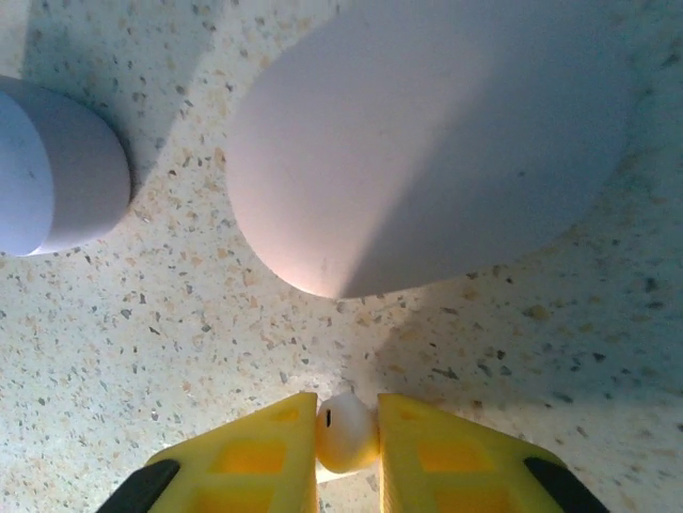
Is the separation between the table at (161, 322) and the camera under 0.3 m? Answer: yes
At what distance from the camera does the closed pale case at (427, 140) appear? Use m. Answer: 0.054
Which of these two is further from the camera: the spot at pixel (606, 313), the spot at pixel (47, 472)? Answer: spot at pixel (47, 472)
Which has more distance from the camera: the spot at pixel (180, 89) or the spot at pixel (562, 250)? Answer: spot at pixel (180, 89)
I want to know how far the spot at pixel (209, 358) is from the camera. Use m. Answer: 0.117
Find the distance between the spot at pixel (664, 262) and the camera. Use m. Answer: 0.068
